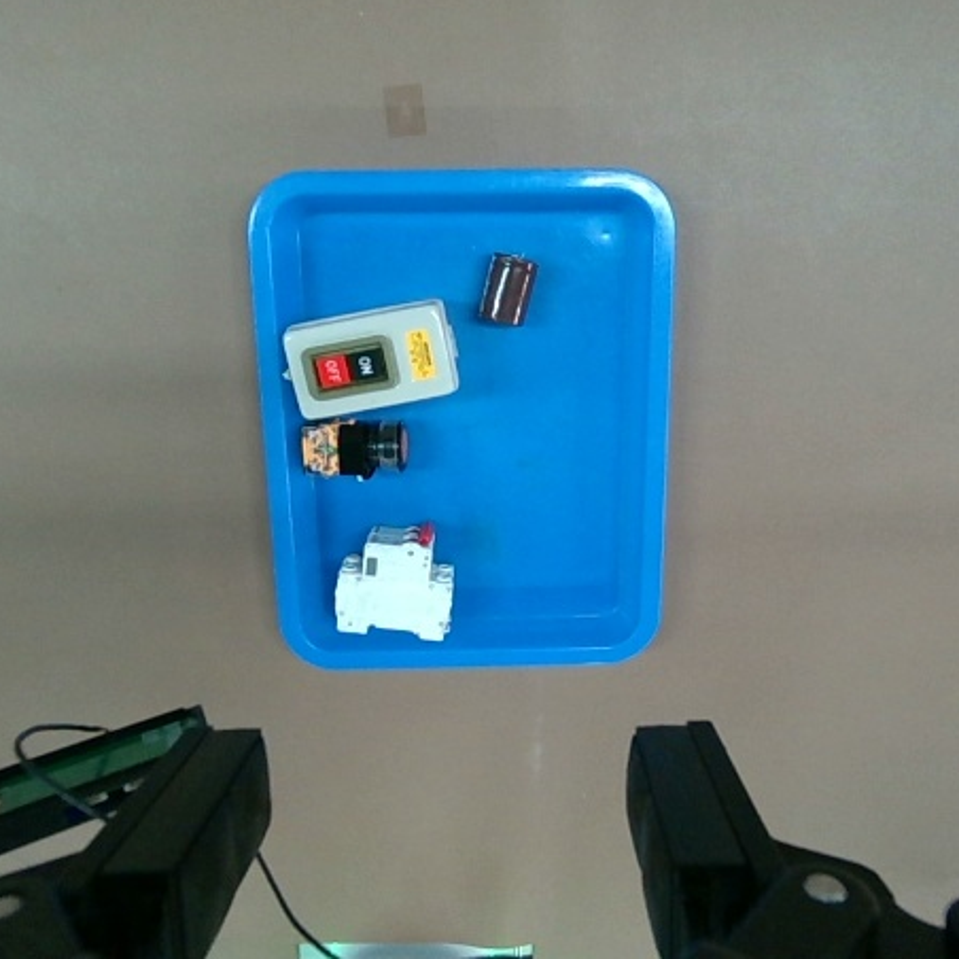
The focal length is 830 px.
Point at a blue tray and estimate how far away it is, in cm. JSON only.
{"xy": [533, 472], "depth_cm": 57.5}
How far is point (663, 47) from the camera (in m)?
0.505
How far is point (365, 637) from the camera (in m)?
0.578
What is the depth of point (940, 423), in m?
0.571
